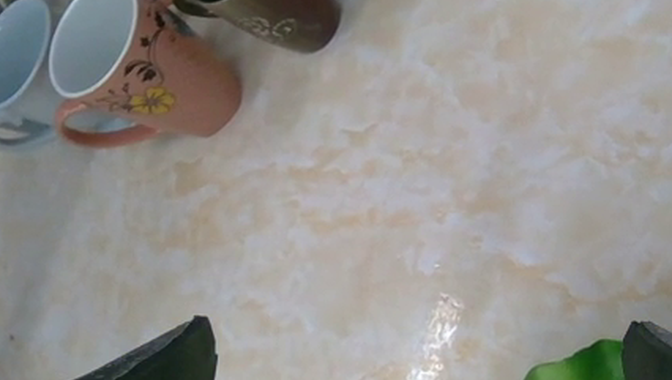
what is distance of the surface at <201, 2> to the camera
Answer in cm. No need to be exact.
The surface at <201, 2> is at a depth of 43 centimetres.
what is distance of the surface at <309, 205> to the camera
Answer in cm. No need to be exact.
The surface at <309, 205> is at a depth of 44 centimetres.
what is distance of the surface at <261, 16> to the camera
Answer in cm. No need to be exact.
The surface at <261, 16> is at a depth of 43 centimetres.
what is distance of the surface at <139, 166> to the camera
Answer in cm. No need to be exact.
The surface at <139, 166> is at a depth of 56 centimetres.
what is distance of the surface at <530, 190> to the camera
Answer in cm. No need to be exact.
The surface at <530, 190> is at a depth of 36 centimetres.
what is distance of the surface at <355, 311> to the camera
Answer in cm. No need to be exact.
The surface at <355, 311> is at a depth of 40 centimetres.
